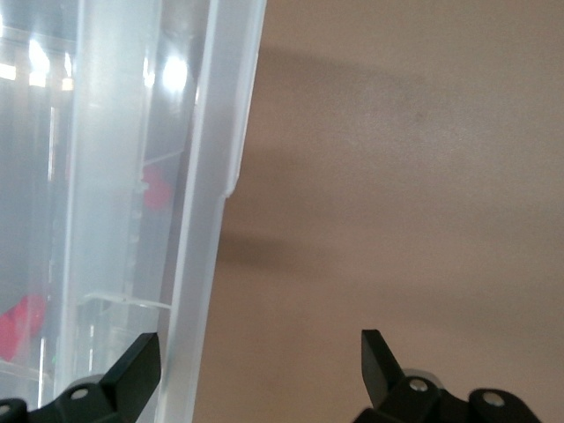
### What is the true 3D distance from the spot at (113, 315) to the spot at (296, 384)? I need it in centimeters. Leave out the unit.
20.5

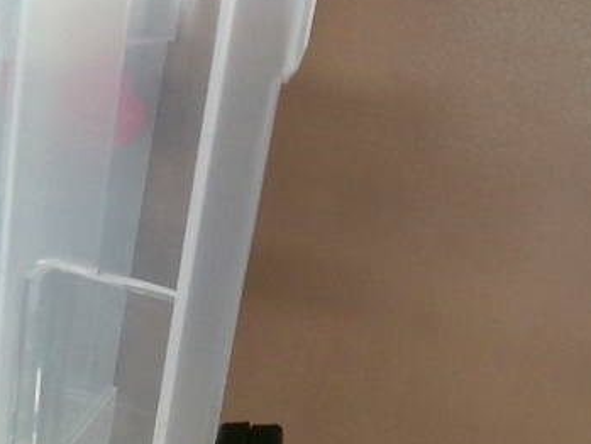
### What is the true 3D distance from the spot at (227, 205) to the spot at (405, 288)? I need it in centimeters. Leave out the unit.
18.3

